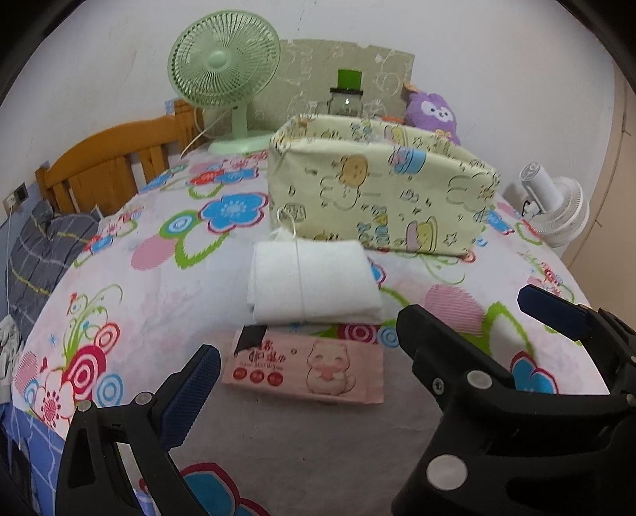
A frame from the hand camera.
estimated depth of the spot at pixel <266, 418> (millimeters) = 116
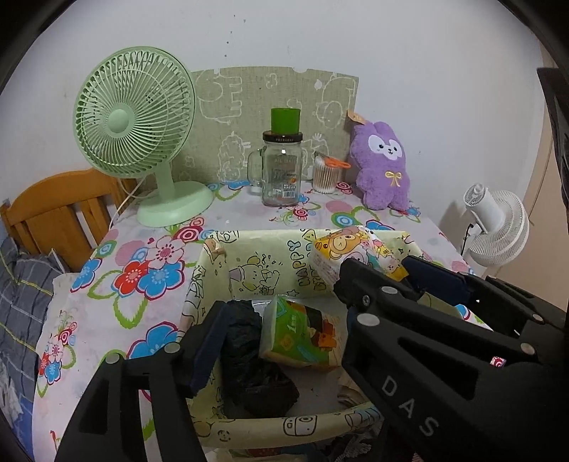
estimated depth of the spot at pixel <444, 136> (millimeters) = 470
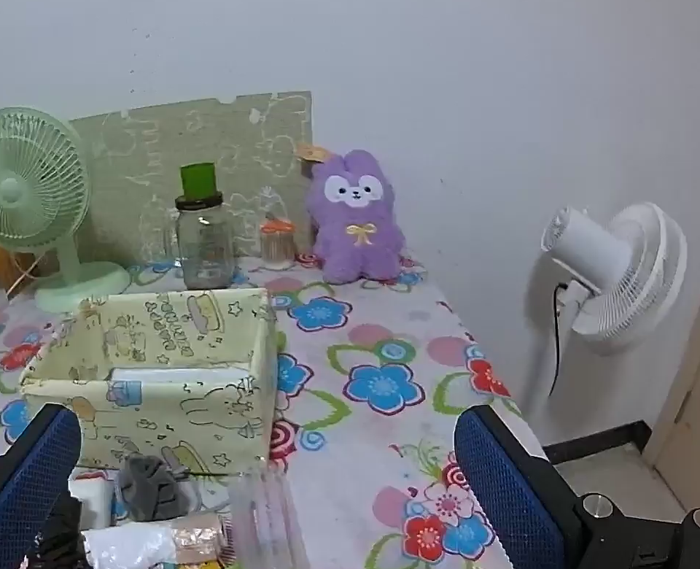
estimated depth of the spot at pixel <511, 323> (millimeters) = 939
